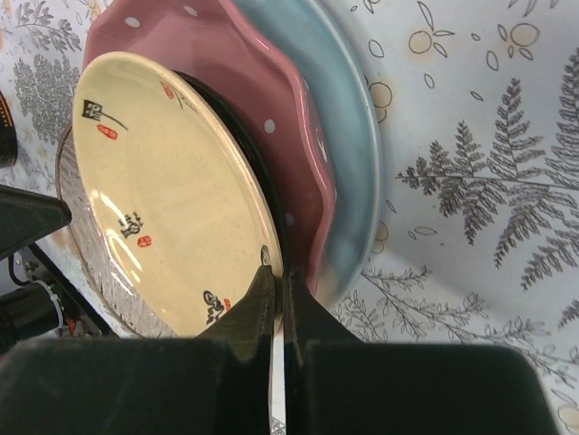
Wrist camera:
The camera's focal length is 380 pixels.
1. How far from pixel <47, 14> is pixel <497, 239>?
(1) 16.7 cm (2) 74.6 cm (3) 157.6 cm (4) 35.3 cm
(4)
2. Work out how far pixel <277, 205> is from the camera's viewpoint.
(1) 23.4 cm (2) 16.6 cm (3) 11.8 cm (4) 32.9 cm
(2)
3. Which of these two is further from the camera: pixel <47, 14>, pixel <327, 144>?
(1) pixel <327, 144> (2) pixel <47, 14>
(2)
